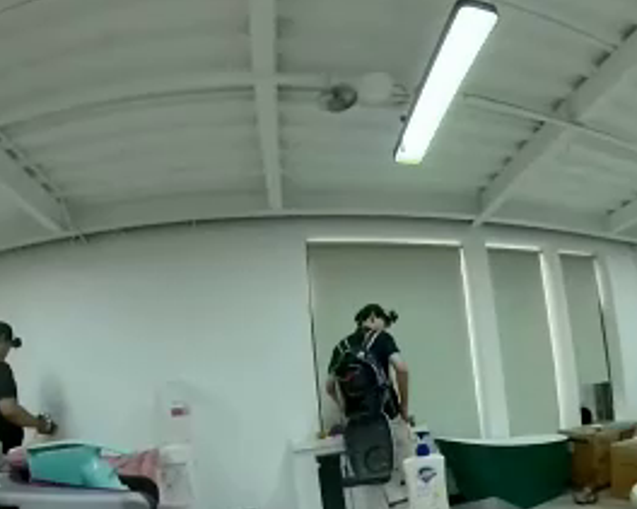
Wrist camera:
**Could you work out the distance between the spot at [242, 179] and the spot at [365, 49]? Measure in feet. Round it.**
5 feet

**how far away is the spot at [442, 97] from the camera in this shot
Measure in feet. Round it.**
6 feet

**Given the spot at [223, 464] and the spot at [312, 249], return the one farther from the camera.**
The spot at [312, 249]

